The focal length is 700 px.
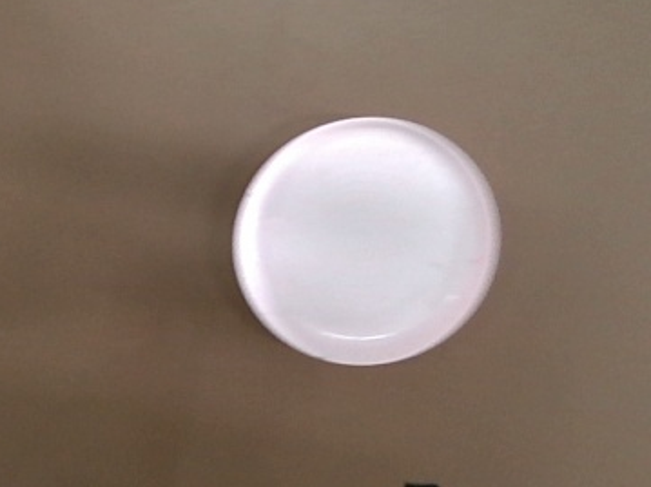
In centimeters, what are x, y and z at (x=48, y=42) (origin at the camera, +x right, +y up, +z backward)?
(-19.6, 14.2, -47.5)

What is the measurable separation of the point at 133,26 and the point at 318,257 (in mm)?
213

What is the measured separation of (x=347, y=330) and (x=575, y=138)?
0.21 m

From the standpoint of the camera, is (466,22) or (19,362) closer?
(466,22)

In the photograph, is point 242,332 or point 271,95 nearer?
point 271,95

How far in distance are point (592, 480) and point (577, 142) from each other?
10.98 inches

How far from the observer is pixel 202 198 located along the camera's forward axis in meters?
0.51

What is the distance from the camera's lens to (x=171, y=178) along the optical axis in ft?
1.66

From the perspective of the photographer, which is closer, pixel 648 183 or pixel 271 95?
pixel 271 95

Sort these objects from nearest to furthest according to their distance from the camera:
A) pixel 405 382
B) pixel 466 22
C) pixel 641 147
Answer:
pixel 466 22 < pixel 641 147 < pixel 405 382

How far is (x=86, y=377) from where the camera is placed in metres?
0.54

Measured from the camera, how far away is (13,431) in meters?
0.55

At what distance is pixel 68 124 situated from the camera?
0.49m

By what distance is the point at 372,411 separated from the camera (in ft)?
1.86

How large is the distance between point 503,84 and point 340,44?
0.12 m

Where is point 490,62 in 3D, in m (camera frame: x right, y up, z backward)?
(0.113, 0.126, -0.500)

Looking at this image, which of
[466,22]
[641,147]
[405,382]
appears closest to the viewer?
[466,22]

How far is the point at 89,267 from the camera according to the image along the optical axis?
1.709 ft

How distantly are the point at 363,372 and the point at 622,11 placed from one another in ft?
1.04

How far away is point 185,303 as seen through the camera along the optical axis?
533mm

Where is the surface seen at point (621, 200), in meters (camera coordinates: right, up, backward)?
(0.212, 0.032, -0.533)

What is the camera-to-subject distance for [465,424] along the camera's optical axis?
57.5 centimetres
